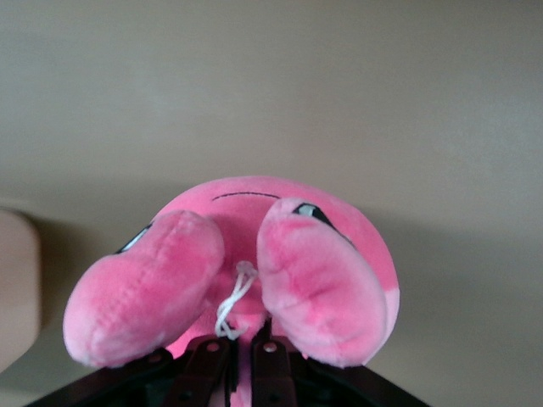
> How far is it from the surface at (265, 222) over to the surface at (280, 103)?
~28 cm
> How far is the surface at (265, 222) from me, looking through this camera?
11 cm or so.
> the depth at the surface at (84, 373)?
I'd say 44 cm.
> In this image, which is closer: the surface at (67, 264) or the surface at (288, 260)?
That's the surface at (288, 260).
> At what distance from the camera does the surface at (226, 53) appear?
36 cm, roughly.
